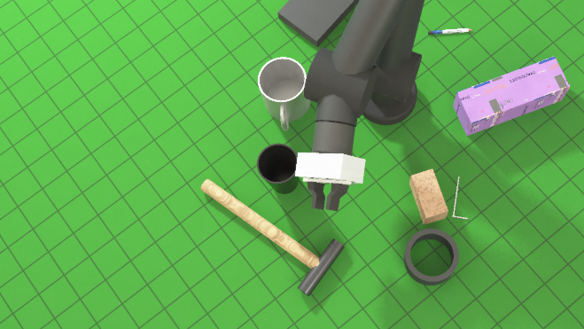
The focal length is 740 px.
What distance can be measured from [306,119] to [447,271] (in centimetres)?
40.4

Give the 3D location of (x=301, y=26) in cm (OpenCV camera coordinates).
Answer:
(2.0, -27.5, 146.9)

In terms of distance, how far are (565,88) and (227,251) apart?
0.693 metres

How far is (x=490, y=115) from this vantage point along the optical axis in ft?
4.355

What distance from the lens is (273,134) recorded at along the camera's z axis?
1.434m

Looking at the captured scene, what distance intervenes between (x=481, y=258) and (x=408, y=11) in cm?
46.9

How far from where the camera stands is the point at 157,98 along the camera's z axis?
4.862 feet

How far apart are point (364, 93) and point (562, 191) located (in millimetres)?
446

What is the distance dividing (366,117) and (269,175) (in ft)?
0.715

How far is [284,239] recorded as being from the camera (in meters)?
1.342

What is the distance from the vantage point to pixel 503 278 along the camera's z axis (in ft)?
4.278

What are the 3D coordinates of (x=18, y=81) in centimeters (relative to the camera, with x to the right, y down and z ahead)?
(-55.4, -16.9, 152.6)

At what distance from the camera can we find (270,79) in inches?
56.27

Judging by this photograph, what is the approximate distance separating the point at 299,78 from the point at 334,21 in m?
0.140

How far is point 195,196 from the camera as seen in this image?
1.412 meters

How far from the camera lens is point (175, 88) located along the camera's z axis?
1485 millimetres

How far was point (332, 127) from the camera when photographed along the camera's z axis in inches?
46.71

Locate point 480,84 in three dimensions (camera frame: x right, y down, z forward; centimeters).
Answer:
(34.9, -14.8, 134.7)
